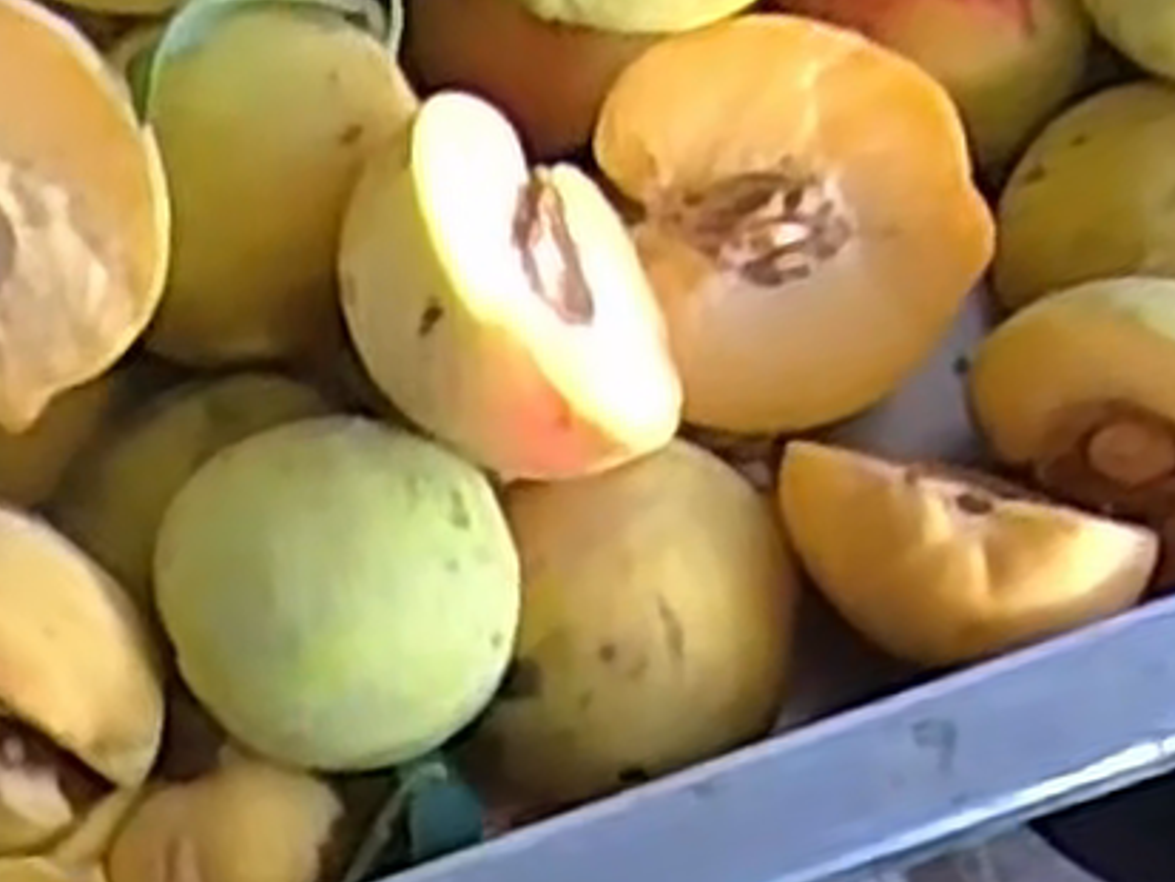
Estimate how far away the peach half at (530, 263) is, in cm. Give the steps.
Edges: (500, 112), (500, 479)
Physical span ≈ 5.9 cm
Span in the image = 479 - 112 = 367 px
Focal length ≈ 2180 px
Depth = focal length · physical span / span in the image = 2180 · 5.9 / 367 = 35.0 cm
